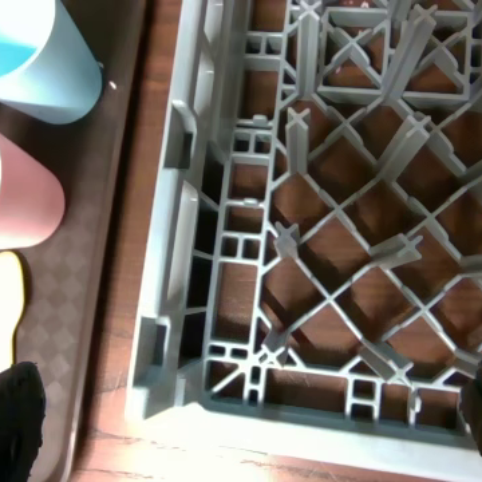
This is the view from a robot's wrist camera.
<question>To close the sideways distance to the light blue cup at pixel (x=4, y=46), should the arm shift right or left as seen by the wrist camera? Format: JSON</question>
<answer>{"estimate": "left"}</answer>
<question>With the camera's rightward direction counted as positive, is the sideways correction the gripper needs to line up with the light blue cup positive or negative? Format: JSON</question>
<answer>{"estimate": "negative"}</answer>
